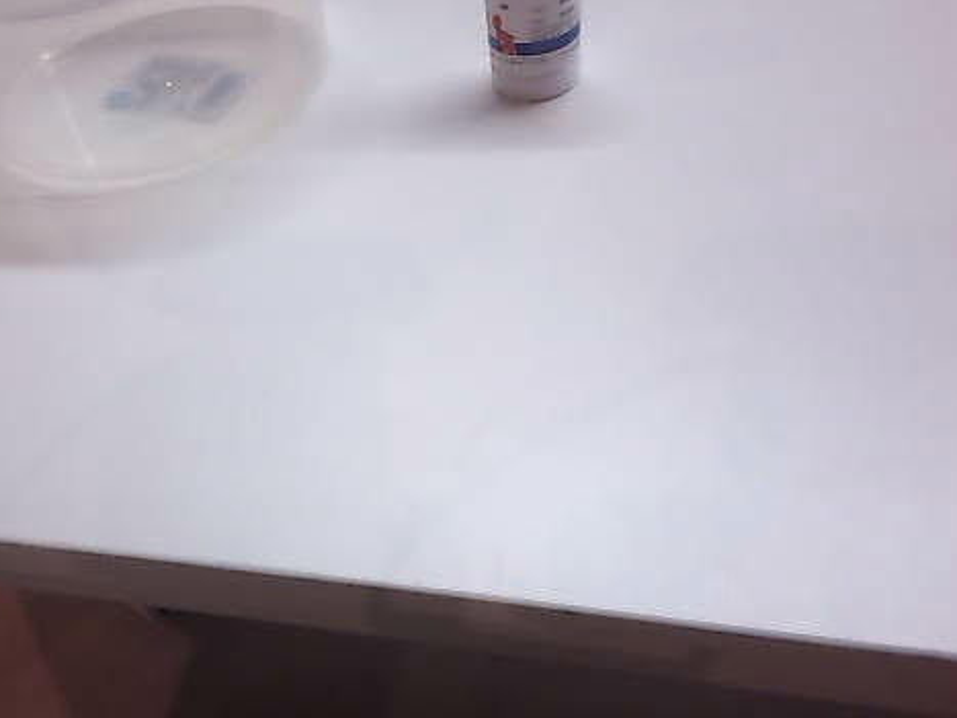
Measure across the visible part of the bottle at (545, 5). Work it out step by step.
Real span: about 3.2 cm
Opposite edges: (486, 9), (580, 4)
Span in the image = sqrt((580 - 486)^2 + (9 - 4)^2) = 94 px
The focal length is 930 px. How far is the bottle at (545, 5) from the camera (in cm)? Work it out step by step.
Distance from the camera = focal length * real span / span in the image = 930 * 3.2 / 94 = 31.7 cm
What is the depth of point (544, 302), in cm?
26.8
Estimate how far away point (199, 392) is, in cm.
26.6
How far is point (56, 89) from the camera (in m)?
0.318
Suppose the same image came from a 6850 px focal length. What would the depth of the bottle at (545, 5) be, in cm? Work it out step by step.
Distance from the camera = focal length * real span / span in the image = 6850 * 3.2 / 94 = 233.2 cm
